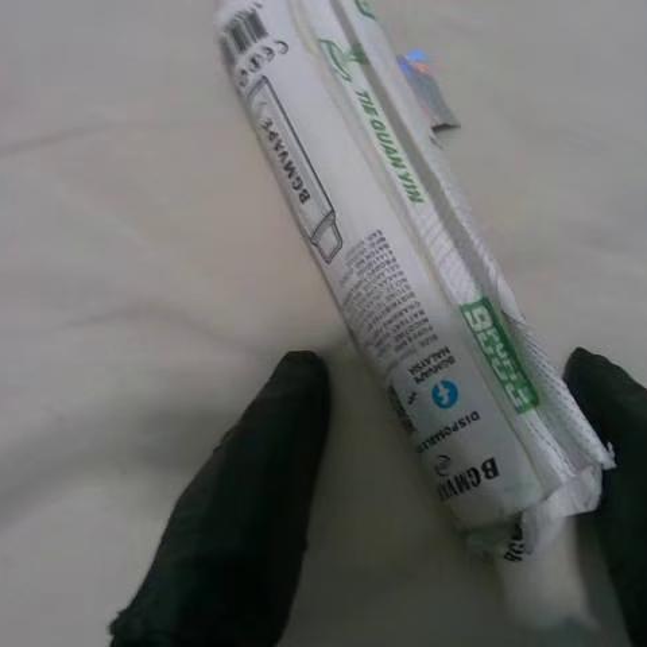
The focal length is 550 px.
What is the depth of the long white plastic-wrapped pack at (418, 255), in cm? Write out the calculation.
Real size ~ 2.8 cm
Edge pixels: (335, 301), (473, 226)
Size in pixels = sqrt((473 - 335)**2 + (301 - 226)**2) = 157 px
Depth = focal length * real size / size in pixels = 550 * 2.8 / 157 = 9.8 cm
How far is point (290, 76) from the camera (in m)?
0.111
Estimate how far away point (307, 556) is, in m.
0.087
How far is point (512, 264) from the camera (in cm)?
11.8
